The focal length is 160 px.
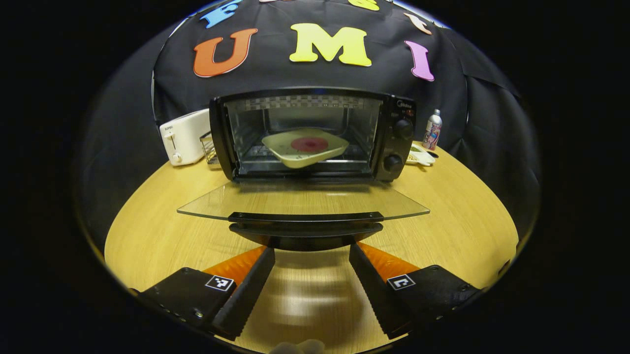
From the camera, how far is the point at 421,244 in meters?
0.164

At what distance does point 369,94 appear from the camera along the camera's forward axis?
0.174m

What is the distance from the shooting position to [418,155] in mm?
363

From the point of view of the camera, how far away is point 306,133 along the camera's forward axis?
0.323 m

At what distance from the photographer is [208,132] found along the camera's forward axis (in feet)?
1.015

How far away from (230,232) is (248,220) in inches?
4.75

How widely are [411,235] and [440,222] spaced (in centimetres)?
7.3

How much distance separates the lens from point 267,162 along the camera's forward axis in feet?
0.879

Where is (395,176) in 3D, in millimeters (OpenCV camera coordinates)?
(150, -8, 257)

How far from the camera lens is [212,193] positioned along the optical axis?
256 millimetres

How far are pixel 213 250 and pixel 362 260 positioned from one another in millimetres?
183

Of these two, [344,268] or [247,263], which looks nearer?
[247,263]

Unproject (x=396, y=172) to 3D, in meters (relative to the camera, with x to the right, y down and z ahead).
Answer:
(0.145, -0.017, 0.245)

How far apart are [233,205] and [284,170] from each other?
4.33 inches

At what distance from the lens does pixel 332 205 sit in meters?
0.240

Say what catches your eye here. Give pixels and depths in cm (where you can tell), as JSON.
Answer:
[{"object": "small wire basket", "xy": [209, 147]}, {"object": "pale plate", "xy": [305, 147], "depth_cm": 26.9}, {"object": "white toaster", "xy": [181, 136]}, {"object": "black electric oven", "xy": [394, 143], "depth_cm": 21.4}]

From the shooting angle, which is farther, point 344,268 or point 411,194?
point 411,194

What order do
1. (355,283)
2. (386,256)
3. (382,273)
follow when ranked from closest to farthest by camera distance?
(382,273) → (386,256) → (355,283)
